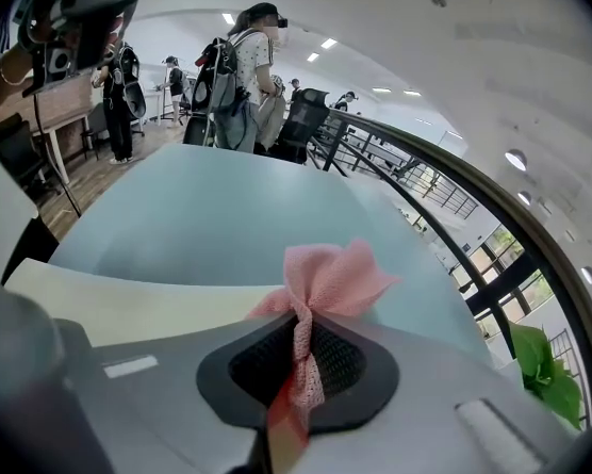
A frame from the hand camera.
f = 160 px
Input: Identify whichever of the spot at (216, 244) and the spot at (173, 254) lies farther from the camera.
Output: spot at (216, 244)
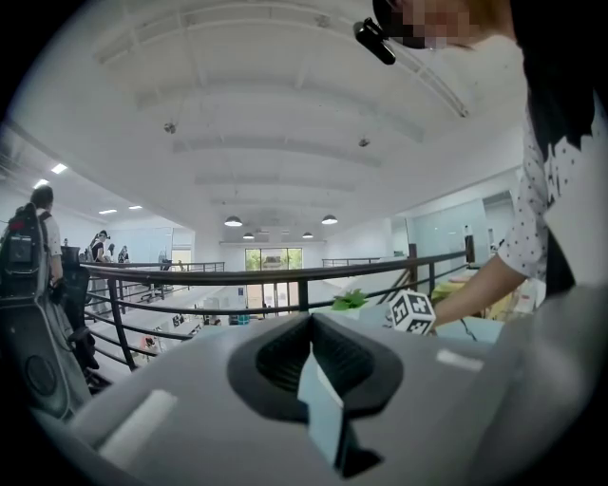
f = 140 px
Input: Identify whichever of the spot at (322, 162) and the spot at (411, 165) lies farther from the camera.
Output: spot at (322, 162)
